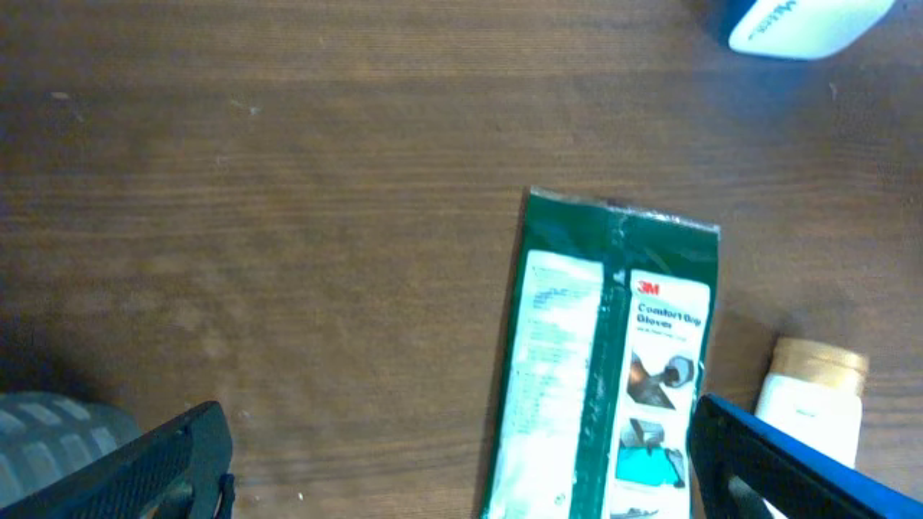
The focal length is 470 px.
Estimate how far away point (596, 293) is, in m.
0.312
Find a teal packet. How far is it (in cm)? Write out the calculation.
Position in the image: (616, 265)
Edges: (506, 353), (702, 380)
Apparent span = √((702 − 506)² + (380 − 353)²) = 198 px
Physical span ≈ 13.2 cm
Distance from the camera = focal length × physical span / apparent span = 470 × 13.2 / 198 = 31.3 cm
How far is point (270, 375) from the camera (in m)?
0.300
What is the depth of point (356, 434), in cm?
30.0
